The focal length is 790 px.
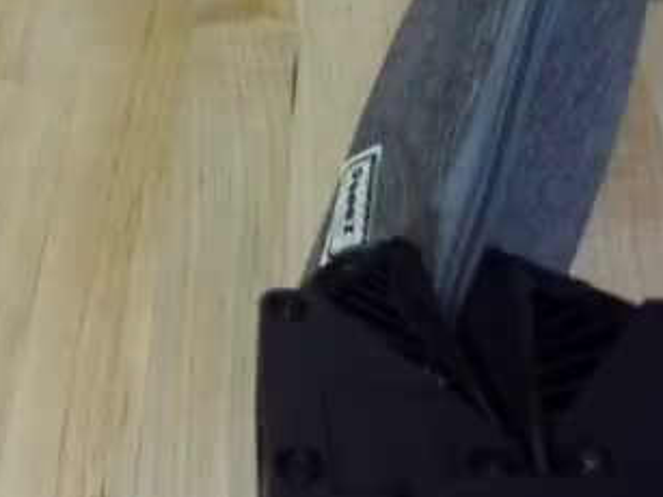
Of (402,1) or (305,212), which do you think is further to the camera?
(402,1)

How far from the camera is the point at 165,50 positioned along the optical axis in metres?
0.327

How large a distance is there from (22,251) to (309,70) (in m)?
0.135

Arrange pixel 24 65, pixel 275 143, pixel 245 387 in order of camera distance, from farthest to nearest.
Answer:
pixel 24 65
pixel 275 143
pixel 245 387

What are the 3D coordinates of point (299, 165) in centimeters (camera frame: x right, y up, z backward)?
(-1.3, 3.2, -30.0)

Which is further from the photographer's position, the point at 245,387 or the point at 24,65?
the point at 24,65

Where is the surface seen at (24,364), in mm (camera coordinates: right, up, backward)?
(-107, -40, -266)

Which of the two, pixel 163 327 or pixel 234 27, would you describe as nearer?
pixel 163 327

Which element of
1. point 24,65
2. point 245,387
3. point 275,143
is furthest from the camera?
point 24,65

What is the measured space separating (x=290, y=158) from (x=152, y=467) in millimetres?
123

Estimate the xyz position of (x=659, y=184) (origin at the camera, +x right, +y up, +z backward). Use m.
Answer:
(0.115, 0.023, -0.292)

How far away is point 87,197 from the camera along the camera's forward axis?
0.295 m

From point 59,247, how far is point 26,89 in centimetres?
8.0

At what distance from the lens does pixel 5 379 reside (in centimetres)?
26.4

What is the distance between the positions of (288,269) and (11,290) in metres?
0.102

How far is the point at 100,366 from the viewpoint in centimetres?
26.6

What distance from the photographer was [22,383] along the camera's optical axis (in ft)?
0.863

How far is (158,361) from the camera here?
0.873 feet

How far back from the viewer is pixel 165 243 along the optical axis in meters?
0.286

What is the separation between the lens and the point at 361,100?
31.2cm

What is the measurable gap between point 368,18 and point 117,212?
0.134m

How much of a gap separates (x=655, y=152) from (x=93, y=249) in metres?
0.208

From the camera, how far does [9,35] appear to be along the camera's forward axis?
1.095 feet
